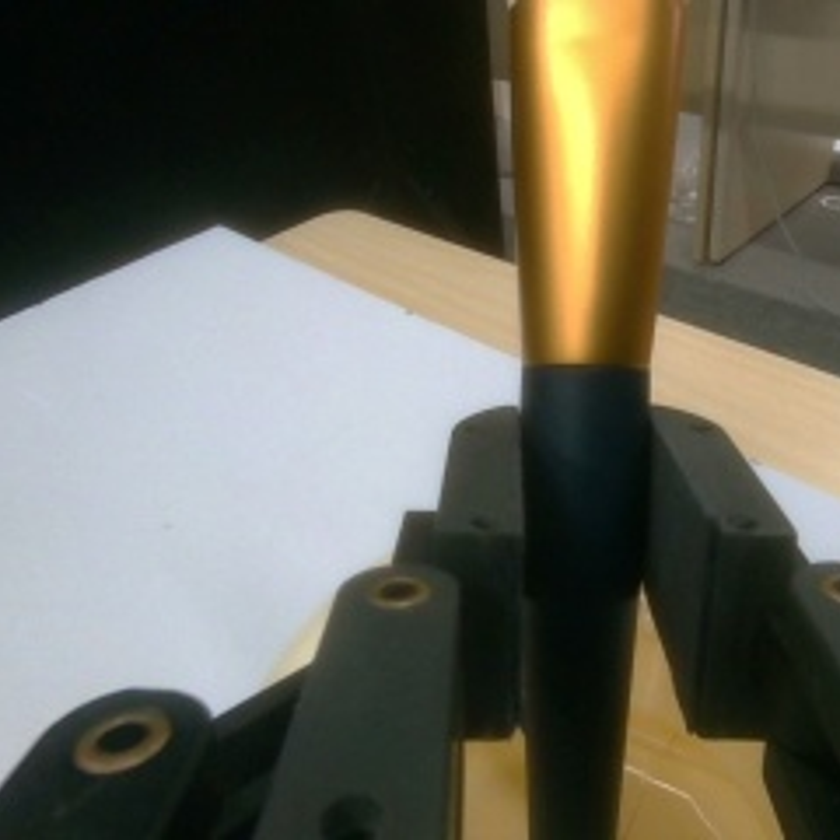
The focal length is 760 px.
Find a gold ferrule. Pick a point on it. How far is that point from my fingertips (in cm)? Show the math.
Where the fingertips would meet: at (569, 463), depth ≈ 11.2 cm
Gold ferrule: at (596, 47), depth ≈ 7.6 cm
Ahead = object depth - fingertip depth = 7.6 - 11.2 = -3.6 cm
Right of the fingertips ≈ 0.0 cm
Down from the fingertips ≈ -4.4 cm
Distance = √(ahead² + right² + down²) = √((-3.6)² + 0.0² + (-4.4)²) = 5.7 cm
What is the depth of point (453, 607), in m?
0.066
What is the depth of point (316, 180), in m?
1.059
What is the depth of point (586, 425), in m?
0.086
